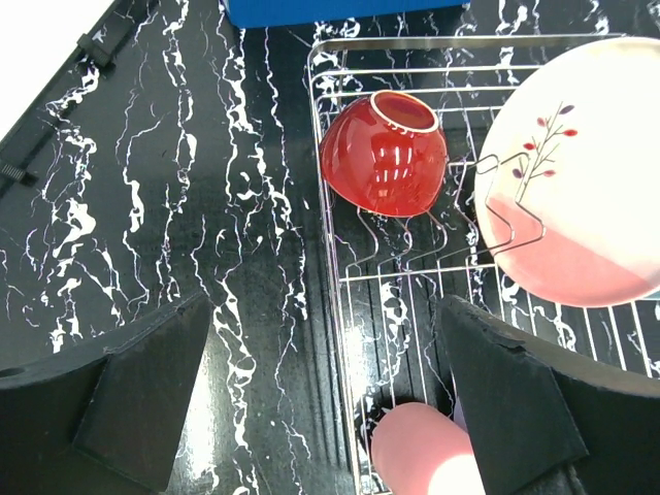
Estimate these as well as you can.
<question>Tool tip moves 20 cm along its heading. Still short of the rack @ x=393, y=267 afterwards? True or false?</question>
<answer>false</answer>
<question>Is the rack on the left or right of the gripper as seen in the photo?</question>
<answer>right</answer>
<question>Does the plate @ x=583, y=116 appear on the right-hand side relative to the gripper? True or false?</question>
<answer>true</answer>
<question>Operator question: is the red bowl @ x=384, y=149 on the right of the gripper? True or false?</question>
<answer>true</answer>
<question>how far is the plate @ x=583, y=116 in front of gripper along the direction its pointing</question>
<answer>21.1 cm</answer>
<question>Is the red bowl beyond where the jaws end up after a 10 cm advance along their pointing direction? True or false?</question>
<answer>true</answer>
